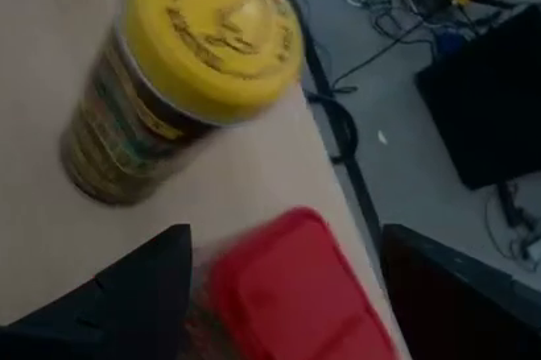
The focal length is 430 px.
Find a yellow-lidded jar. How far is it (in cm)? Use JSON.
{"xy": [197, 49], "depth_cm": 9.9}
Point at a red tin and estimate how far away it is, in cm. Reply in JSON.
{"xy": [302, 306], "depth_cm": 12.4}
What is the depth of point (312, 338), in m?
0.123
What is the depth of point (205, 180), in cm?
21.3
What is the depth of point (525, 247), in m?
2.014
